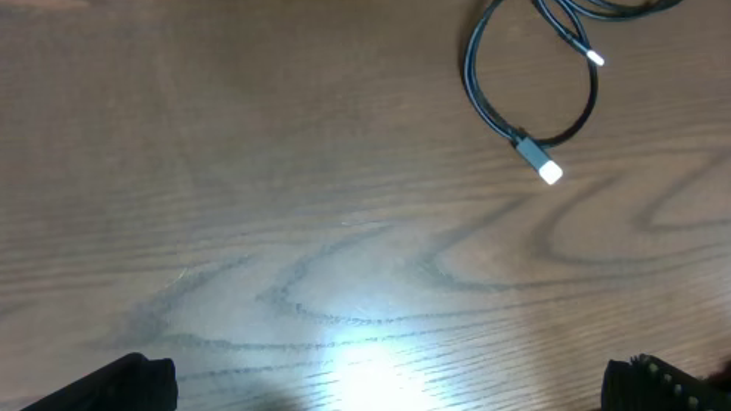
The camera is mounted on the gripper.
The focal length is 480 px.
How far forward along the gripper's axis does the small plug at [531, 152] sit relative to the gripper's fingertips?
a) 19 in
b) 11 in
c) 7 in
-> b) 11 in
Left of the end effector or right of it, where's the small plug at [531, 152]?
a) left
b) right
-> b) right
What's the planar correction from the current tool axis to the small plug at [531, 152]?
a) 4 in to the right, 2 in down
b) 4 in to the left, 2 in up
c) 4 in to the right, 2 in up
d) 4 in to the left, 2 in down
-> a) 4 in to the right, 2 in down
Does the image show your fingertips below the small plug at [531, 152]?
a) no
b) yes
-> b) yes
